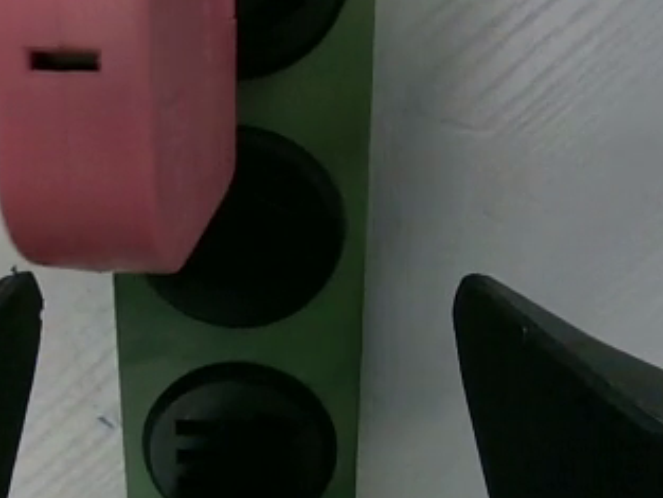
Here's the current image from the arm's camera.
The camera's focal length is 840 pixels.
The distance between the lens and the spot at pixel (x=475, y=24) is 16.1 cm.
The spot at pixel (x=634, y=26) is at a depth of 16.2 cm.
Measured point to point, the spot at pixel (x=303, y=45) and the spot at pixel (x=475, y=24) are 4.6 cm apart.
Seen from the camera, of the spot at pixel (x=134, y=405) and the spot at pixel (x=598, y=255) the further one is the spot at pixel (x=598, y=255).
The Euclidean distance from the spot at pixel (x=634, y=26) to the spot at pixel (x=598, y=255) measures 4.7 cm.
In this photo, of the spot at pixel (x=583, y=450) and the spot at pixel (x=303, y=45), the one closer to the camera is the spot at pixel (x=583, y=450).
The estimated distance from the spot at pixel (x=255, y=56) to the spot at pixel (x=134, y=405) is 6.8 cm.
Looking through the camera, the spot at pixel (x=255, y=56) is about 13.0 cm away.
